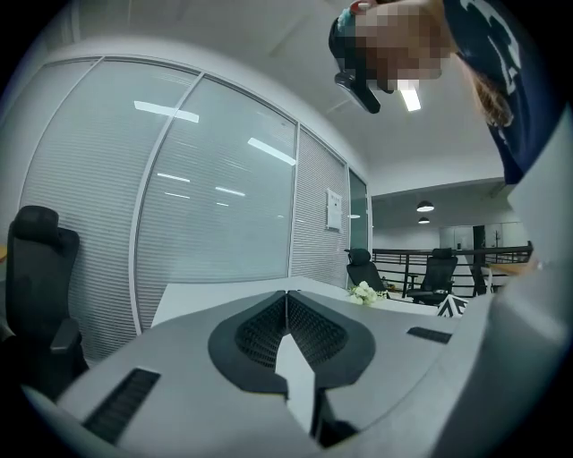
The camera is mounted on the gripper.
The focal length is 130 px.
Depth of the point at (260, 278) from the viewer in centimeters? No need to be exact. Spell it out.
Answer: Ninety-seven centimetres.
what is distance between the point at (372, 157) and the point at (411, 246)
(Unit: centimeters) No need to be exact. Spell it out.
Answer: Two hundred seventy centimetres.
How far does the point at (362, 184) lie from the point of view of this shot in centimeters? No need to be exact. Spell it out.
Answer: Two hundred forty-one centimetres.
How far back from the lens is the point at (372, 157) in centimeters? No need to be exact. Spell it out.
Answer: Two hundred sixty-six centimetres.
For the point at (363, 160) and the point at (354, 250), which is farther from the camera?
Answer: The point at (363, 160).
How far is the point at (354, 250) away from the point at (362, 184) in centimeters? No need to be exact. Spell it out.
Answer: One hundred eighty-seven centimetres.
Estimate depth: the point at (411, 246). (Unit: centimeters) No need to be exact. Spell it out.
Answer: Three hundred two centimetres.
